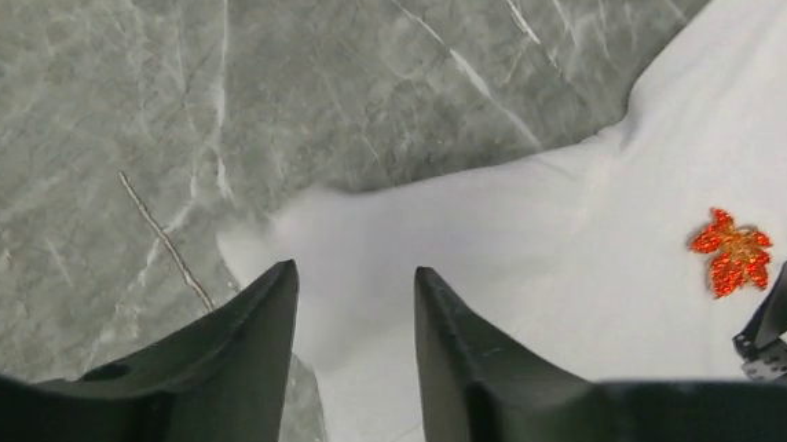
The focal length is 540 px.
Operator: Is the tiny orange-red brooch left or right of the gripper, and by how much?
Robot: right 20.0 cm
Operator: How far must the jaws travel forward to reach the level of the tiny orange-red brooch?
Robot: 8.2 cm
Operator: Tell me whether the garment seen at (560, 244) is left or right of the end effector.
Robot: right
